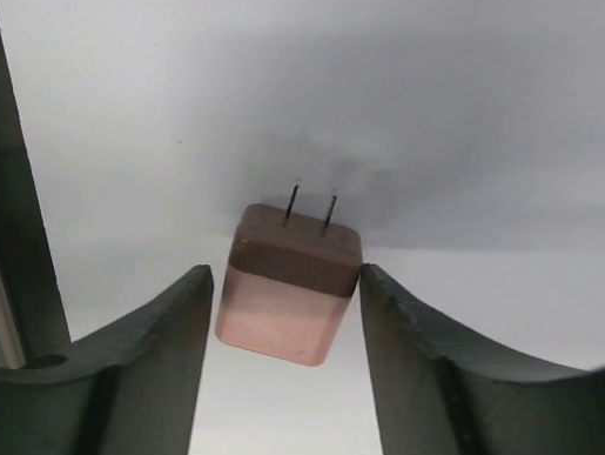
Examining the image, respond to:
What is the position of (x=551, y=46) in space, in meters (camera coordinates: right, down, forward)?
(0.076, -0.055, 0.140)

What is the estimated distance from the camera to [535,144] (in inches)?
5.98

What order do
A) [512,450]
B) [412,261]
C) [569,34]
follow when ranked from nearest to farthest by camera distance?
1. [512,450]
2. [569,34]
3. [412,261]

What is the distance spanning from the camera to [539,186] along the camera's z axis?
6.19 inches

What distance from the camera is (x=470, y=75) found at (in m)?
0.14

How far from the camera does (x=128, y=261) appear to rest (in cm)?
17.6

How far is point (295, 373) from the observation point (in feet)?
0.63

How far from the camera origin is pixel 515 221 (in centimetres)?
16.3

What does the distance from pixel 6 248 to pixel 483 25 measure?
19.2cm

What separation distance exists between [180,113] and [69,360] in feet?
0.32

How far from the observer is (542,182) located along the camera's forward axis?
0.514 feet

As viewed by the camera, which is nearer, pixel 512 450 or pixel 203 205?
pixel 512 450

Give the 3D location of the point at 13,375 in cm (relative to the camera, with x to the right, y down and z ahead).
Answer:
(-4.0, 2.1, 6.3)

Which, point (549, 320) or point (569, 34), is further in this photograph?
point (549, 320)

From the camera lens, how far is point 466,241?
0.546ft

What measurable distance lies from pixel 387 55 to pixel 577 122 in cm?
6.5

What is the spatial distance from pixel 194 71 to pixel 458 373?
12.2 centimetres
